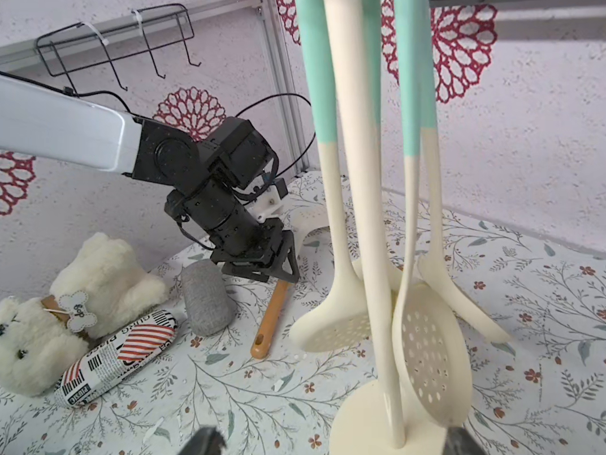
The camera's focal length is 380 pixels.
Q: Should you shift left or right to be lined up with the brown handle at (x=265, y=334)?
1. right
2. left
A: 2
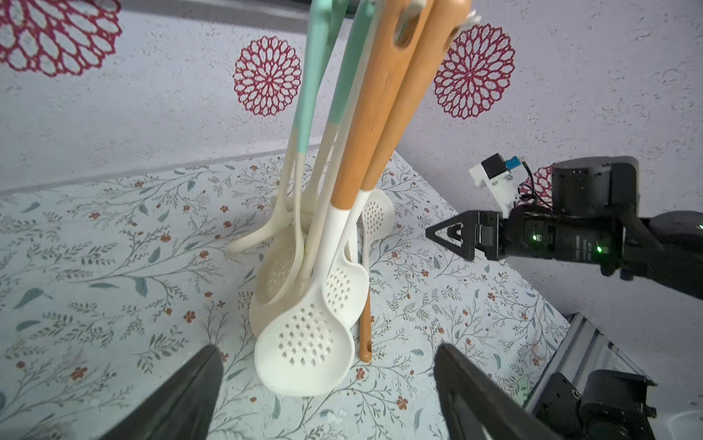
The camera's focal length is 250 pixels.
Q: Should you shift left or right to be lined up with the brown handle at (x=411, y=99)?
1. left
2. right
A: 2
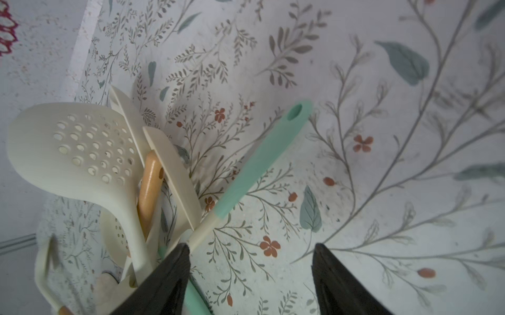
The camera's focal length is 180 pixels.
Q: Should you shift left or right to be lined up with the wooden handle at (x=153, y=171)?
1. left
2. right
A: 1
